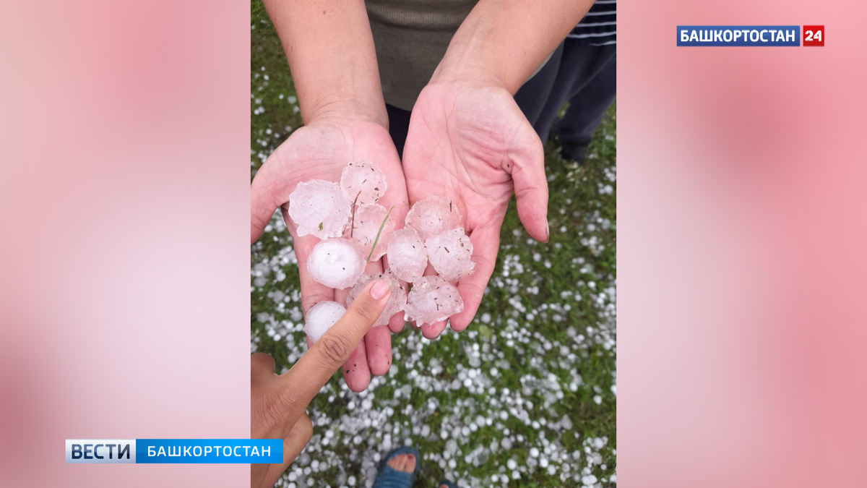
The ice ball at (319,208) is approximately 40 millimetres in width.
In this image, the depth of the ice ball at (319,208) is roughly 369 millimetres.
